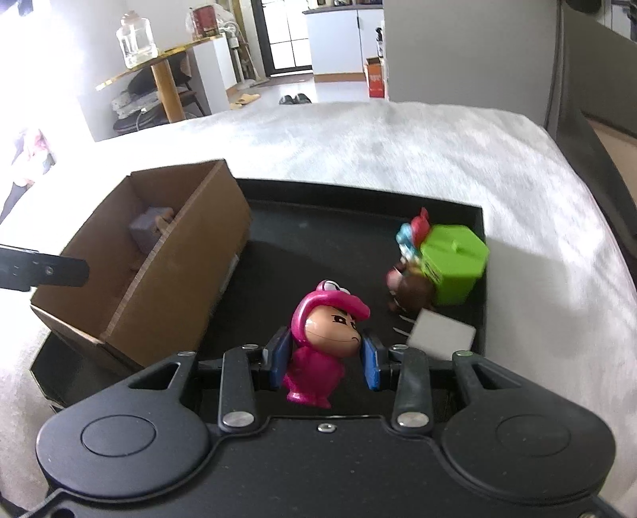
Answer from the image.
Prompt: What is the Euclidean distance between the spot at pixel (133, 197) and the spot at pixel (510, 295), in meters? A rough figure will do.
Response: 0.42 m

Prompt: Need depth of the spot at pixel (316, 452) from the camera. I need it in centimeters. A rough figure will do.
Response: 5 cm

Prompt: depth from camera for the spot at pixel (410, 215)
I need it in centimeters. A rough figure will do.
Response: 30 cm

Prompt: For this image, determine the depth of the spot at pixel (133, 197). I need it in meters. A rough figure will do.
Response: 0.29 m

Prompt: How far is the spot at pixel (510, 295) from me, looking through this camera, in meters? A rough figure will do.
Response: 0.23 m

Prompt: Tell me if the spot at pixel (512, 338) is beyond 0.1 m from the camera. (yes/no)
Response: yes

